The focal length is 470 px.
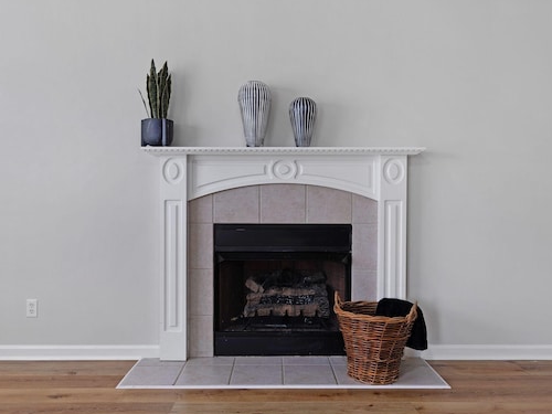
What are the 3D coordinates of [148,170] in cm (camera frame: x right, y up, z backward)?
(-80, 23, -293)

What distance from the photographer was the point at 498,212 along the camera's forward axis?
2968 mm

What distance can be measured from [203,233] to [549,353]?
2.30 m

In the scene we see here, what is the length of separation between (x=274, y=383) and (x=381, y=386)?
22.4 inches

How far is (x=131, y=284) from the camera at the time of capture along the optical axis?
295cm

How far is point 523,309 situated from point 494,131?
1.14m

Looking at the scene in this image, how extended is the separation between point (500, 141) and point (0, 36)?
3194 millimetres

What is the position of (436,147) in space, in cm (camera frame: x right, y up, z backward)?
(101, 38, -295)

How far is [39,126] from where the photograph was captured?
2915 mm

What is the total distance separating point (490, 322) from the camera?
2977 mm

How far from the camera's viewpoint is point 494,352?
2962 mm

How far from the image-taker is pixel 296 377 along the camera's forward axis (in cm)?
260

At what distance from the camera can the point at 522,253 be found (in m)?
2.98

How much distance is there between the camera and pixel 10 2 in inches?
114

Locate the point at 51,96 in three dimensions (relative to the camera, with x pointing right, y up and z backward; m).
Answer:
(-1.40, 0.69, -2.91)

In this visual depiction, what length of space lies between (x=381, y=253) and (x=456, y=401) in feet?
3.03

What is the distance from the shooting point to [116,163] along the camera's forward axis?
2.93 meters

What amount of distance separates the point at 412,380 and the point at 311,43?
6.81ft
